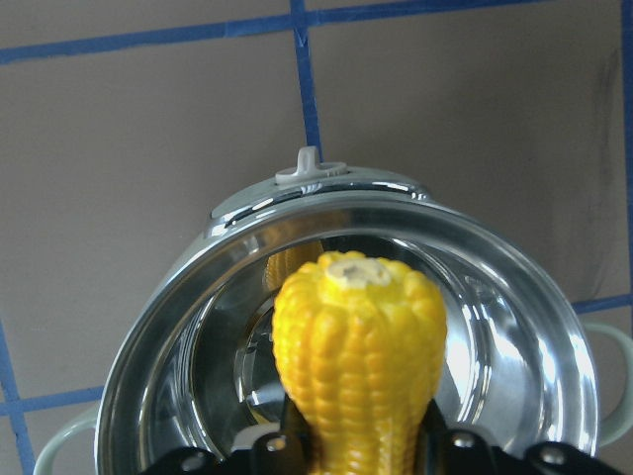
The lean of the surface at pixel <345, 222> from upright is 68 degrees.
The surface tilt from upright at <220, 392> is 61 degrees.
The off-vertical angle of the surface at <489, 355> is 18 degrees.
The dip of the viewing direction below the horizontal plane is 81 degrees.
